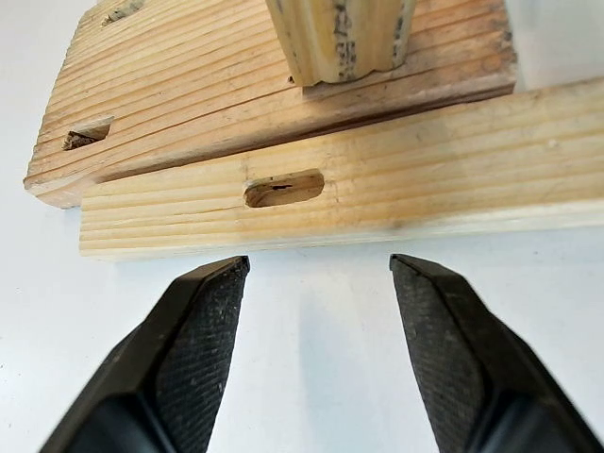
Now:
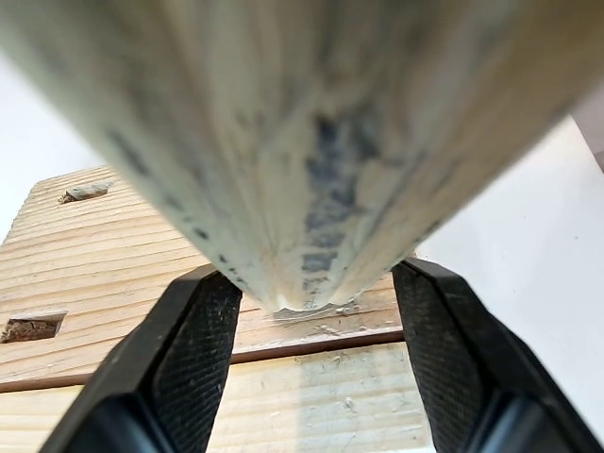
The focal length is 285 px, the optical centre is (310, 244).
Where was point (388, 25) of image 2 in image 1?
out of view
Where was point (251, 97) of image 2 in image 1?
out of view
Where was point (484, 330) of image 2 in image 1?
on the gripper
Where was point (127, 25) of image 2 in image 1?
out of view
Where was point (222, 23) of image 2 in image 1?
out of view
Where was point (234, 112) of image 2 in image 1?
out of view
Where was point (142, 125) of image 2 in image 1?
out of view
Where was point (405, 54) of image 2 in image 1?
out of view
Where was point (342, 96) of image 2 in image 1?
out of view
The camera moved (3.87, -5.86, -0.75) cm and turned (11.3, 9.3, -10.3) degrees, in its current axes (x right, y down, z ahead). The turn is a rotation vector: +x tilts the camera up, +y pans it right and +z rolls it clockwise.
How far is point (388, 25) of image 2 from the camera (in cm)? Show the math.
In image 1: out of view, so can't triangulate
Depth: about 3.2 cm
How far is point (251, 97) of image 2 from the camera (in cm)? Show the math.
In image 1: out of view, so can't triangulate
Depth: about 3.6 cm
